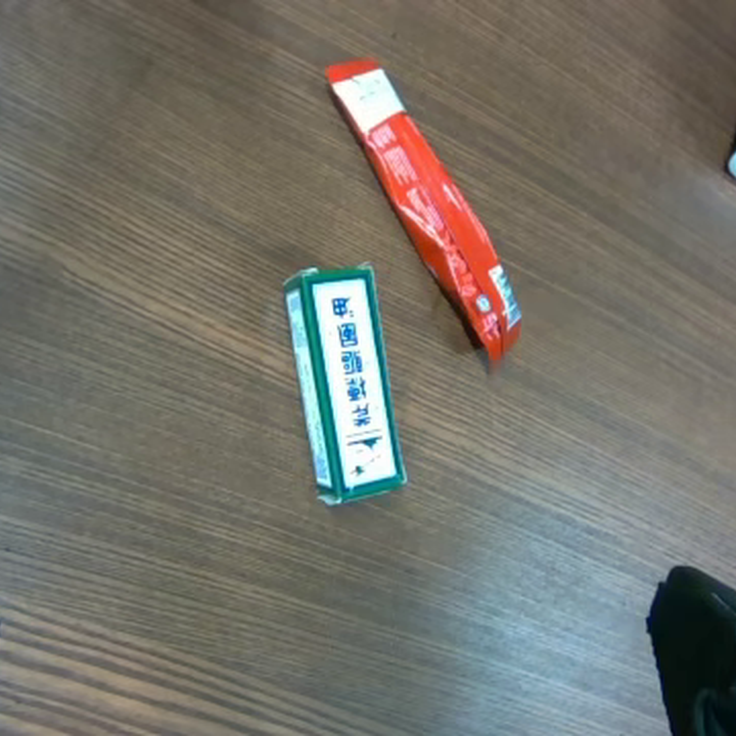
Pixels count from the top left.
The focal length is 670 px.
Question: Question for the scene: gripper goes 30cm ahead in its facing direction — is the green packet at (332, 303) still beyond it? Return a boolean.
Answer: False

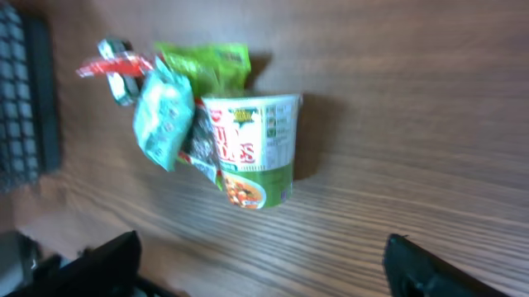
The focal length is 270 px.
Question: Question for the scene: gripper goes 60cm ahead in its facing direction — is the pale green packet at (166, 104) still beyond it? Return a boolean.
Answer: False

